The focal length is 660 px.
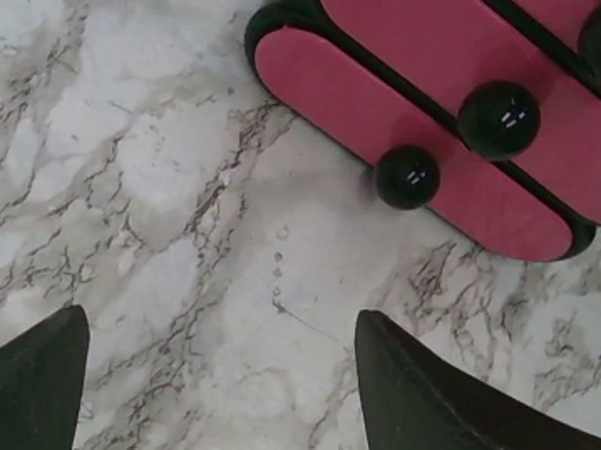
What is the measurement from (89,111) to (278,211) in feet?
0.322

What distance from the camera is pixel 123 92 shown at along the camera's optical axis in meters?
0.296

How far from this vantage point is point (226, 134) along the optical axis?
1.031 feet

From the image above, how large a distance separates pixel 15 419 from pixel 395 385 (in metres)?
0.062

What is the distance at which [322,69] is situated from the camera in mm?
291

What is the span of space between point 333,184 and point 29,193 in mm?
147

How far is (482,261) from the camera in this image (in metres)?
0.364

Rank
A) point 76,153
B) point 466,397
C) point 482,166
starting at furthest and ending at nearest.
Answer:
point 482,166 > point 76,153 > point 466,397

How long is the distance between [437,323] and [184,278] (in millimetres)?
135

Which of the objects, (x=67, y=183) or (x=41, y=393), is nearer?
(x=41, y=393)

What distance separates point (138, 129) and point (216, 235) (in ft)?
0.196

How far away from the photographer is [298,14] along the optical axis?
0.275m

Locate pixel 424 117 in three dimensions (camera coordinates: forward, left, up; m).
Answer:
(0.288, -0.053, 0.046)

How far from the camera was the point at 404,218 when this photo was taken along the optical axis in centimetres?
34.8

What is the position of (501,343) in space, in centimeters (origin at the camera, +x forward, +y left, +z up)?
(35.3, -10.5, -6.3)

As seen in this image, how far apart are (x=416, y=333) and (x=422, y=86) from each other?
0.125 metres

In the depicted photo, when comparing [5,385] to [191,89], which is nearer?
[5,385]

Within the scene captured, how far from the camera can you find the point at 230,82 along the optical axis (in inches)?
12.73

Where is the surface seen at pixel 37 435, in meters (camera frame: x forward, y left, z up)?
(0.110, 0.046, -0.037)

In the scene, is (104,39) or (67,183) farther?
(104,39)

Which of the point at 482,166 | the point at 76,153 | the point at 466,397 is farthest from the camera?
the point at 482,166

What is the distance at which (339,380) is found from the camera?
0.304m

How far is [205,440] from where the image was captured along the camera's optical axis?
0.268 metres
